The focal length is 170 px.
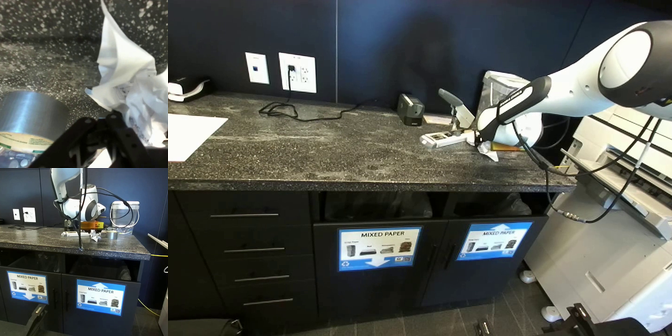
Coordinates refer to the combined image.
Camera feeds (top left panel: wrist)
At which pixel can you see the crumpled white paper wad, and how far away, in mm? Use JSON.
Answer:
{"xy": [135, 86], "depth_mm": 130}

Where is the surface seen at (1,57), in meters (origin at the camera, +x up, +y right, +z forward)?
(0.023, -0.071, 0.161)

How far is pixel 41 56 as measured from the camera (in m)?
0.153

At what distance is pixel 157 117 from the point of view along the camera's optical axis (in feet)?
0.406

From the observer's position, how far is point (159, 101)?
12.2 centimetres

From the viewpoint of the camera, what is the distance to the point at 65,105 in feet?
0.729

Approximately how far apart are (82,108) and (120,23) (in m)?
0.137

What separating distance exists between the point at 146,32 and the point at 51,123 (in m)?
0.135

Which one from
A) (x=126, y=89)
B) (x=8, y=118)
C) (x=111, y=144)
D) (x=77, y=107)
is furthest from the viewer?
(x=77, y=107)

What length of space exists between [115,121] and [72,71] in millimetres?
68

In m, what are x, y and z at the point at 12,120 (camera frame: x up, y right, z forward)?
(-0.037, -0.071, 0.184)

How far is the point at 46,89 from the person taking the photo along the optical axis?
197mm

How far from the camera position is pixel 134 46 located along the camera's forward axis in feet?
0.384

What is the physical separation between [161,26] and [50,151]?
102 millimetres

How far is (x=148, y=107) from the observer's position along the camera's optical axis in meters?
0.125

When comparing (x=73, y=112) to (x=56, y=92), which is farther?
(x=73, y=112)

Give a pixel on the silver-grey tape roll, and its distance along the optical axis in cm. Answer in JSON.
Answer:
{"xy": [32, 113], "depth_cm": 19.0}

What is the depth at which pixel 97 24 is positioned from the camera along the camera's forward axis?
117mm

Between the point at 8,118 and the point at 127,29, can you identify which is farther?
the point at 8,118
